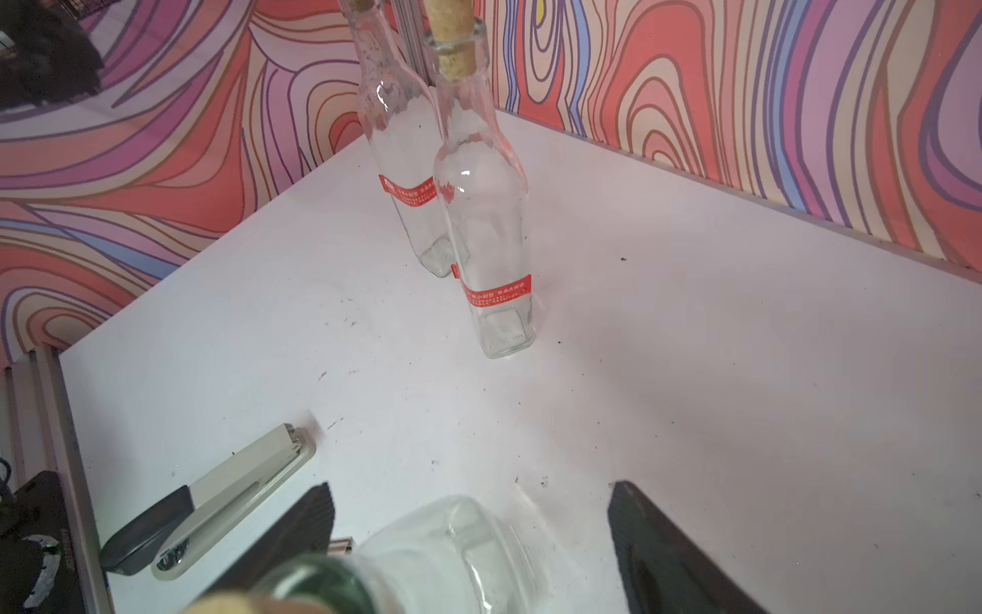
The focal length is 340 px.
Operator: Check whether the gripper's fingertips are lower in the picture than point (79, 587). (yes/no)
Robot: No.
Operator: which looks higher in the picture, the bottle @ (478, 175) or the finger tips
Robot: The bottle @ (478, 175).
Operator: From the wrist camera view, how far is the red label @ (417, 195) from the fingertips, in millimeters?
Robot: 284
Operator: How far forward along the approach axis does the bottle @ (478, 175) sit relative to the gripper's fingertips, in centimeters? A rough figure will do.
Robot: 15
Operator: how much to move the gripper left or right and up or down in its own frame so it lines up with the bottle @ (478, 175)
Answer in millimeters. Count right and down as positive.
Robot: (1, -62)
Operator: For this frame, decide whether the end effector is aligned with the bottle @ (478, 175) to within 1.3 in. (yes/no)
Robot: No.
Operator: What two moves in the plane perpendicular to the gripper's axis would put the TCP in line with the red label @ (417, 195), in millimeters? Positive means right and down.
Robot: (-57, -29)
